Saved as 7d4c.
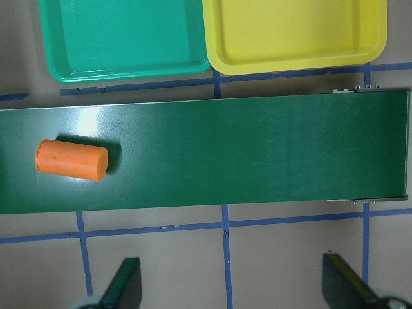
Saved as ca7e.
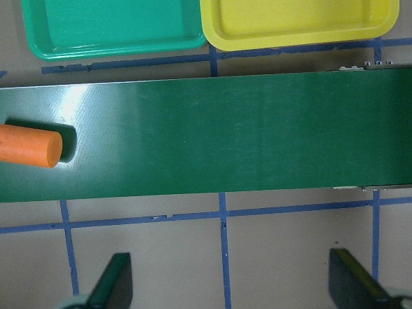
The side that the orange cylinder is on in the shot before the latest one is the left.
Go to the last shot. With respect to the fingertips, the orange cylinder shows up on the left side of the frame.
